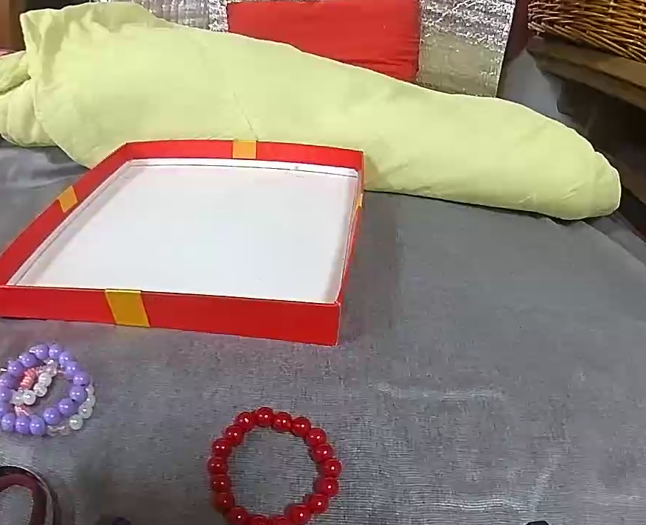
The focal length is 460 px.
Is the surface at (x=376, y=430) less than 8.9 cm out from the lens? no
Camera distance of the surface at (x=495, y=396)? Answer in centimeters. 23.7 cm
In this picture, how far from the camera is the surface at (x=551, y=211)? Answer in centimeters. 47.7 cm
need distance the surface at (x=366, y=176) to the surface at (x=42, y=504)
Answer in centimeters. 40.6 cm
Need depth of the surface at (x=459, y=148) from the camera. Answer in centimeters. 45.7 cm
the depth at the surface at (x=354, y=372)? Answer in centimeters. 24.2 cm
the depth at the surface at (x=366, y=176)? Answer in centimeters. 46.8 cm
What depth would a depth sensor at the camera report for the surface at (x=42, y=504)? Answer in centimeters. 15.4 cm
